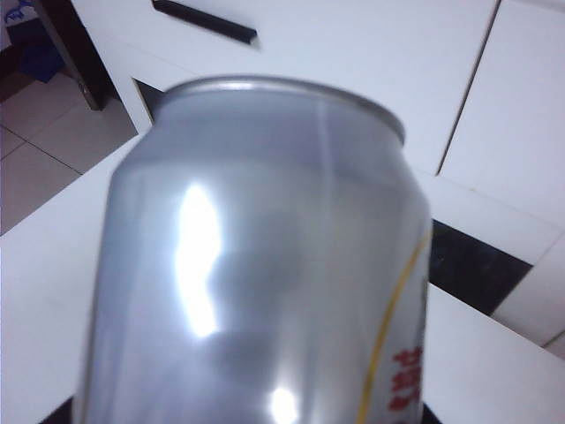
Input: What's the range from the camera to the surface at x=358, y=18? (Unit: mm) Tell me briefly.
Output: The surface at x=358, y=18 lies at roughly 342 millimetres from the camera.
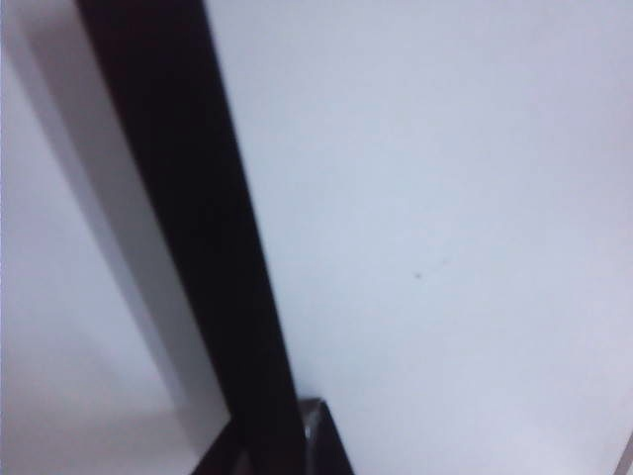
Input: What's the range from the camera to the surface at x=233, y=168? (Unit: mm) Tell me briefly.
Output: The surface at x=233, y=168 lies at roughly 77 millimetres from the camera.
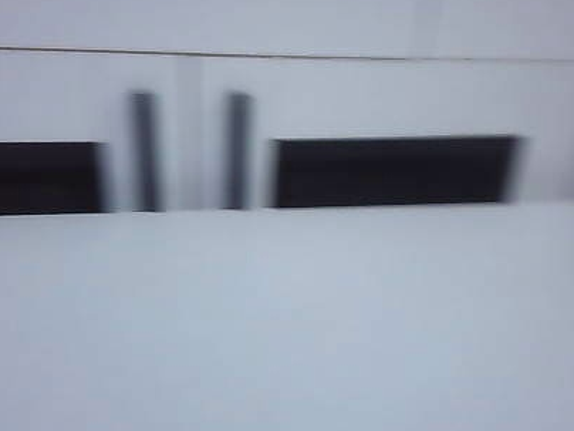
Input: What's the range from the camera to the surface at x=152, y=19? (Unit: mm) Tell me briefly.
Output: The surface at x=152, y=19 lies at roughly 494 millimetres from the camera.
